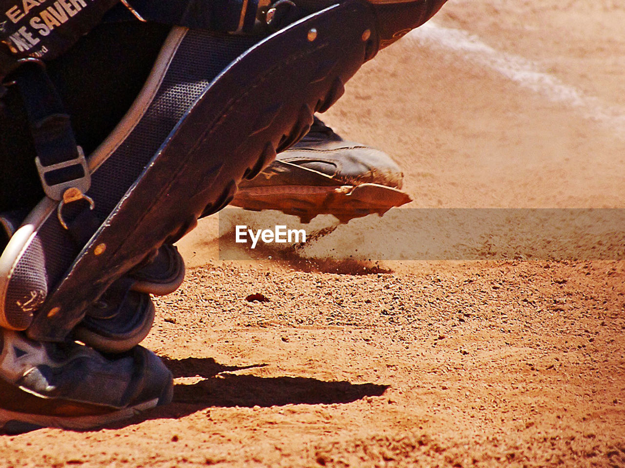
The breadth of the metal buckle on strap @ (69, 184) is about 0.045 meters.
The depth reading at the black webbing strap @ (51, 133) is 0.988 meters.
